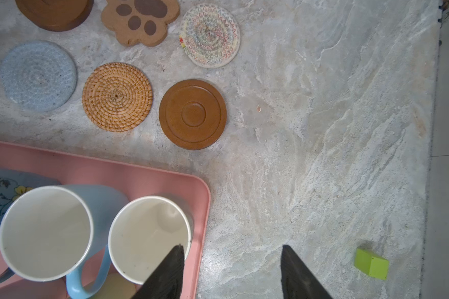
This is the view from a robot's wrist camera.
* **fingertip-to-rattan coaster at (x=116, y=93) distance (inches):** 11.6
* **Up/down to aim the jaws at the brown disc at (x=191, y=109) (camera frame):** up
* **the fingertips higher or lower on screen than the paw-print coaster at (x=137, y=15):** lower
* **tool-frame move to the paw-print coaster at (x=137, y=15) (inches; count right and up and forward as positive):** -5.8, 6.2, 11.8
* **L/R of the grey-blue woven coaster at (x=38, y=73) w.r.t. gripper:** left
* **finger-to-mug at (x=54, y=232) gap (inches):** 8.9
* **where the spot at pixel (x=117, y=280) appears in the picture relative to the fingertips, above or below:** below
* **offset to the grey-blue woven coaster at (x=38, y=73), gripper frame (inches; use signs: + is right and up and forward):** -11.5, 3.1, 9.3
